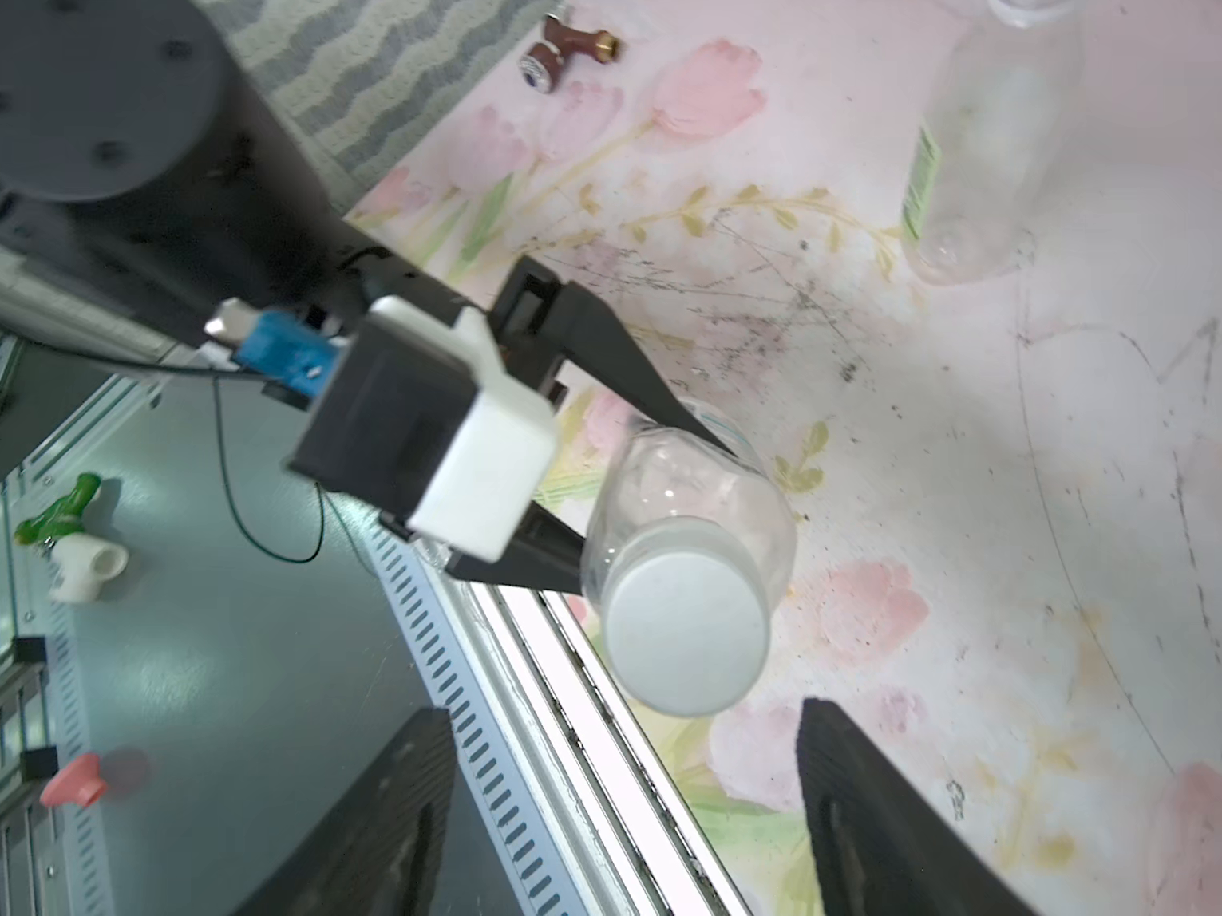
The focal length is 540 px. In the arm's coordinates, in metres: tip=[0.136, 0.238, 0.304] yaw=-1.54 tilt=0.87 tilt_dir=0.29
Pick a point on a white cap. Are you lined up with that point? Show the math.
White cap: pixel (682, 613)
Where the gripper would land, going straight down: (660, 713)
Error right in the image ≈ 0.008 m
Error up in the image ≈ 0.020 m
Image right, in the arm's axes = (cos(yaw), sin(yaw)) = (cos(-1.54), sin(-1.54)) = (0.031, -1.000)
Image up, in the arm's axes = (-sin(yaw), cos(yaw)) = (1.000, 0.031)
Move = error right × image right + error up × image up = 0.008 × (0.031, -1.000) + 0.020 × (1.000, 0.031) = (0.020, -0.007) m
New position = tip + move = (0.136, 0.238) + (0.020, -0.007) = (0.156, 0.231) m
Distance to move = √(0.020² + (-0.007)²) = 0.021 m
Lined up (within 0.02 m)? 0.021 ≥ 0.02, so no
